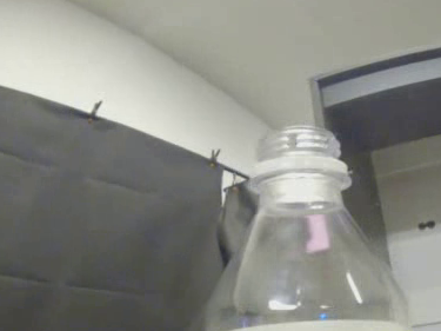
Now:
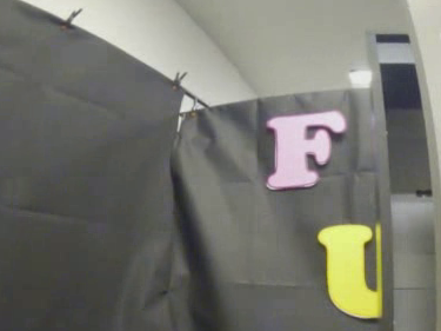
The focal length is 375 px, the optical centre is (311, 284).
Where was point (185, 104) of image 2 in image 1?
[225, 179]
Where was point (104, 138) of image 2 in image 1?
[148, 220]
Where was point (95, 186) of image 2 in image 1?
[146, 263]
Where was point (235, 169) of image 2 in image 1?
hidden
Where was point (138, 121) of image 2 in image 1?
[181, 201]
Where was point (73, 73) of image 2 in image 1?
[110, 165]
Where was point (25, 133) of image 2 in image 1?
[73, 221]
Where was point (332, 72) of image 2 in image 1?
hidden
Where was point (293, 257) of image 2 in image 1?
hidden
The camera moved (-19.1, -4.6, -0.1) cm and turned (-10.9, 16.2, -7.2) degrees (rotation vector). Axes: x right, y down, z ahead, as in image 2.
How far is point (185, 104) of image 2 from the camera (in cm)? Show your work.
Match in image 1: (225, 179)
Lens distortion: too large to triangulate
Depth: about 133.8 cm
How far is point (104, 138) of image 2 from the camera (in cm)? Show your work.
Match in image 1: (148, 220)
Lens distortion: too large to triangulate
Depth: about 91.3 cm
